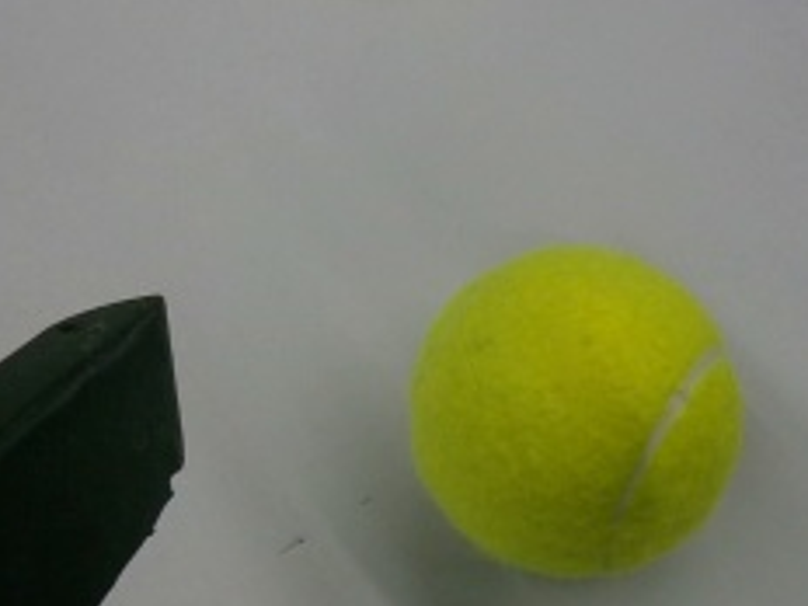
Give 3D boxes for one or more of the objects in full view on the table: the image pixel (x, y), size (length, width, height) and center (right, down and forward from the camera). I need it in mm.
yellow tennis ball: [576, 412], [56, 55, 66], [31, 27, 153] mm

